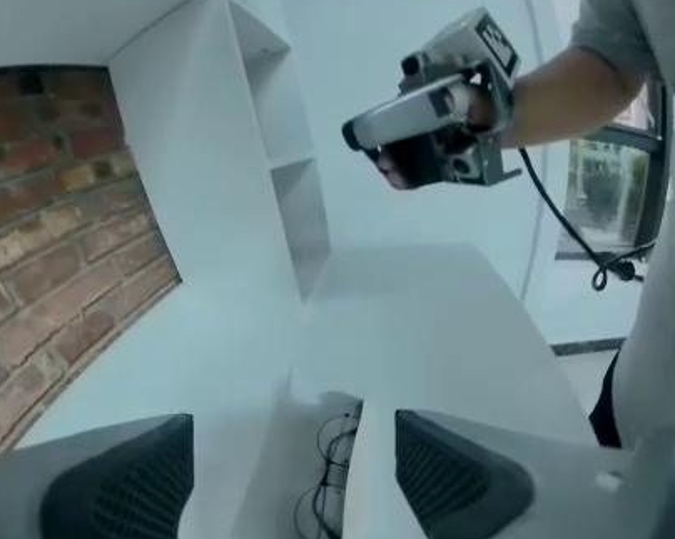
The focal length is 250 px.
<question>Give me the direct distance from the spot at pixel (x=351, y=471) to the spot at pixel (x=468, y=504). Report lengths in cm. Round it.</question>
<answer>20 centimeters.</answer>
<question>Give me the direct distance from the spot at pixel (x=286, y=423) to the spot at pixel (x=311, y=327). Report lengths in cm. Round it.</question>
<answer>17 centimeters.</answer>
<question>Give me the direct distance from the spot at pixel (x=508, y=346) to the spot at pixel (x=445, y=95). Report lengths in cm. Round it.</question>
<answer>31 centimeters.</answer>
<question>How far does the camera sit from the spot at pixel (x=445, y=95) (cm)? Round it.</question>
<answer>17 centimeters.</answer>
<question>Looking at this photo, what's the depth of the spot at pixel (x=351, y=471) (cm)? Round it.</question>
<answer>19 centimeters.</answer>
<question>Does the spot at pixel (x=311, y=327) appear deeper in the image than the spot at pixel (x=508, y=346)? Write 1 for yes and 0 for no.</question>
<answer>1</answer>
